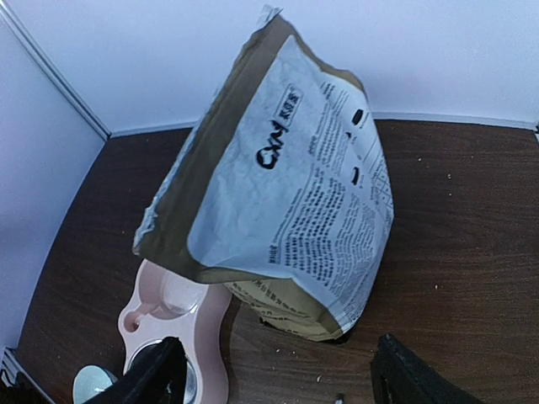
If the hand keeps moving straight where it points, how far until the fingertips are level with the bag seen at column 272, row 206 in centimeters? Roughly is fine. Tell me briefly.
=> Roughly 11 centimeters ahead of the tips.
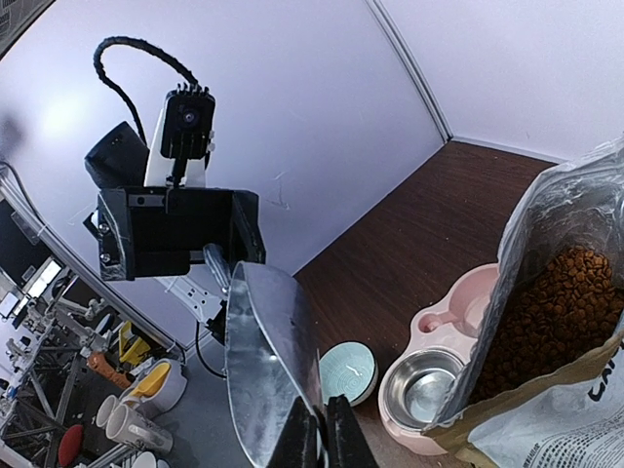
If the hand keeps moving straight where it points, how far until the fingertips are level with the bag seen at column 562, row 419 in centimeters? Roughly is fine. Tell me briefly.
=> Roughly 1 centimeter ahead of the tips.
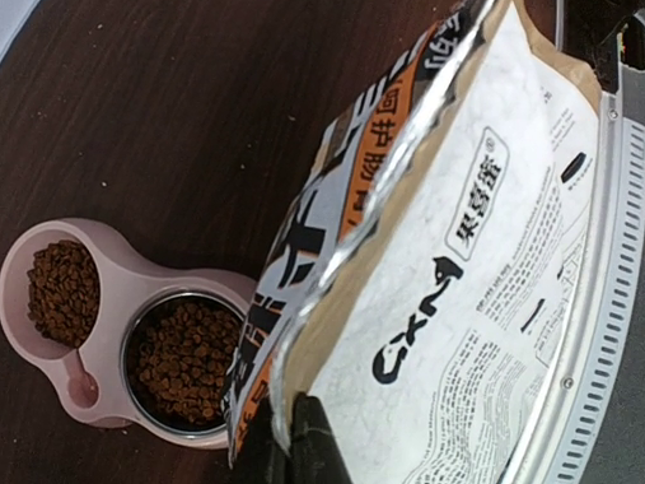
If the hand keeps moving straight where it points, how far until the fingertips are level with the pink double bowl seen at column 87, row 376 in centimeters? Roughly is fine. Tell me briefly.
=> Roughly 17 centimeters ahead of the tips.
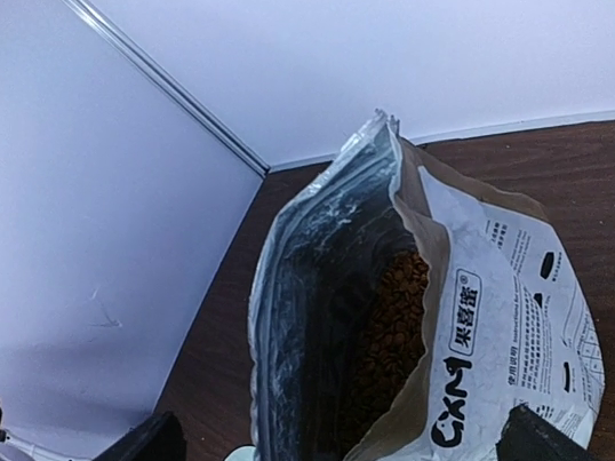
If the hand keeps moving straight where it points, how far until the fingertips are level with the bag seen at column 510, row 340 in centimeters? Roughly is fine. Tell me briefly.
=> Roughly 7 centimeters ahead of the tips.
